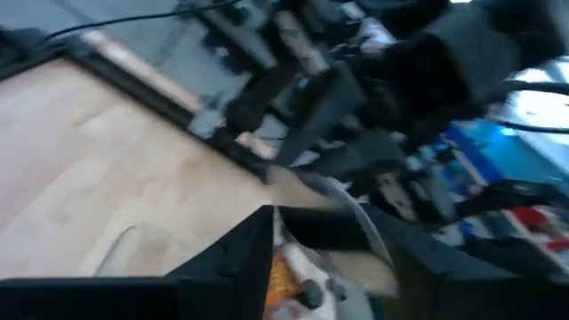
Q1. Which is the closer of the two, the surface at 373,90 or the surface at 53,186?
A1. surface at 373,90

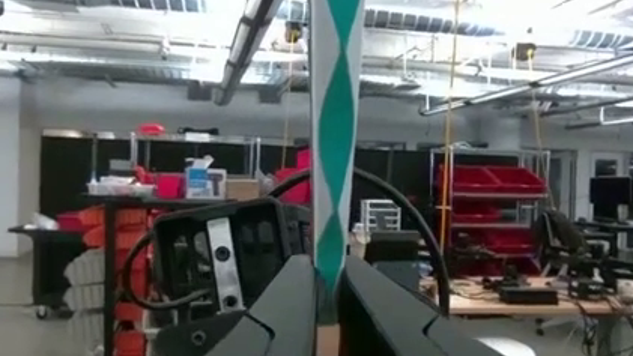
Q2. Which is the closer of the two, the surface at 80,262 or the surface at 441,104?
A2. surface at 80,262

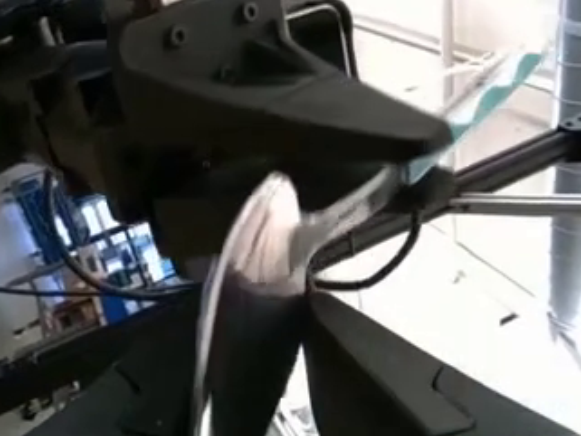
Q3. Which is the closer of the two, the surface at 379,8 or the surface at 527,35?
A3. surface at 527,35

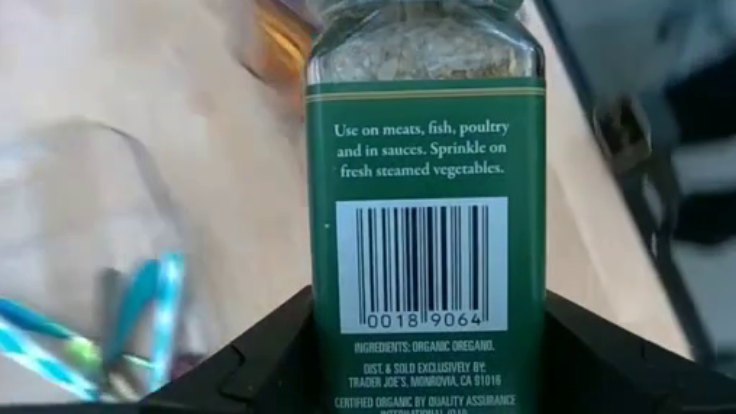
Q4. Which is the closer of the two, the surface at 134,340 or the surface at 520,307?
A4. surface at 520,307

